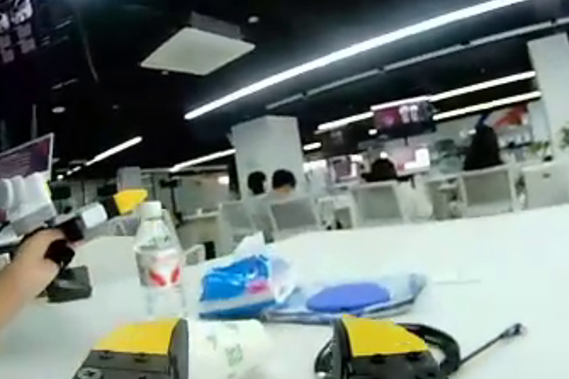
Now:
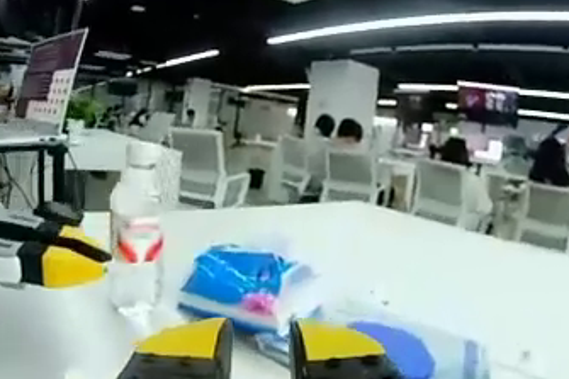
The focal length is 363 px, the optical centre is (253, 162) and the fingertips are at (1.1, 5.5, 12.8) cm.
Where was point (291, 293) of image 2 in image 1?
[277, 275]
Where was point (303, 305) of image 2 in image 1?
[287, 280]
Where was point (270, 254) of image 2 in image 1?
[253, 255]
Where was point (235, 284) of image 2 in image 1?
[236, 281]
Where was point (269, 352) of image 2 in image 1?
[275, 318]
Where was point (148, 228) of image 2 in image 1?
[169, 258]
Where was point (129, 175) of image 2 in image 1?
[145, 227]
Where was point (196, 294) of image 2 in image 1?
[210, 299]
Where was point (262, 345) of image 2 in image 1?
[269, 316]
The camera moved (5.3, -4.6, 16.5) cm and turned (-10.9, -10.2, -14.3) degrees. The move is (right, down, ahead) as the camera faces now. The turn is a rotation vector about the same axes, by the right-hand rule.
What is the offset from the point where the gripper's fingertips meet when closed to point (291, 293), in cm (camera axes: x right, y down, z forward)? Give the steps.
Same point in image 1: (277, 275)
Lens distortion: small
Without the rotation = (277, 275) rotated by (10.9, 10.2, 14.3) degrees = (321, 215)
Disparity in y = 215 - 293 = -78 px
Pixels from centre = 215 - 162 = 53 px
Depth = (focal length * move down - pixels from centre * move ahead) / disparity = (363 * (-4.6) - 53 * 16.5) / (-78) = (-1669.8 - 874.5) / (-78) = -2544.3 / (-78) = 32.6 cm
Right of the camera ≈ 3.6 cm
Down from the camera ≈ 12.3 cm
From the fingertips = (right, down, depth) - fingertips = (3.6, 12.3, 32.6) - (1.1, 5.5, 12.8) = (2.5, 6.8, 19.8) cm
Is that point where the fingertips would close? no
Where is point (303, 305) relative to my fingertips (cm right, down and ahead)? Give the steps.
Same point in image 1: (287, 280)
Lens distortion: small
Without the rotation = (287, 280) rotated by (10.9, 10.2, 14.3) degrees = (329, 222)
Disparity in y = 222 - 305 = -83 px
Pixels from centre = 222 - 162 = 60 px
Depth = (focal length * move down - pixels from centre * move ahead) / disparity = (363 * (-4.6) - 60 * 16.5) / (-83) = (-1669.8 - 990) / (-83) = -2659.8 / (-83) = 32.0 cm
Right of the camera ≈ 4.7 cm
Down from the camera ≈ 13.4 cm
From the fingertips = (right, down, depth) - fingertips = (4.7, 13.4, 32.0) - (1.1, 5.5, 12.8) = (3.6, 7.9, 19.2) cm
Is that point where the fingertips would close? no
